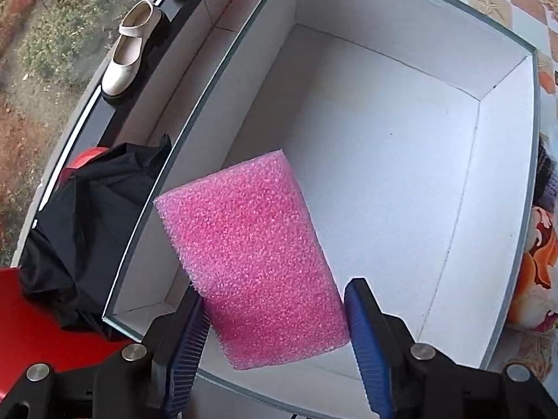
- Swinging the camera right or left: which one points it more away from the open white box at [396, 135]? Answer in JSON.
- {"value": "left"}
- Swinging the camera to the left, is the open white box at [396, 135] lost from view later or earlier than the middle of the current shot? Answer in JSON.
- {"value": "earlier"}
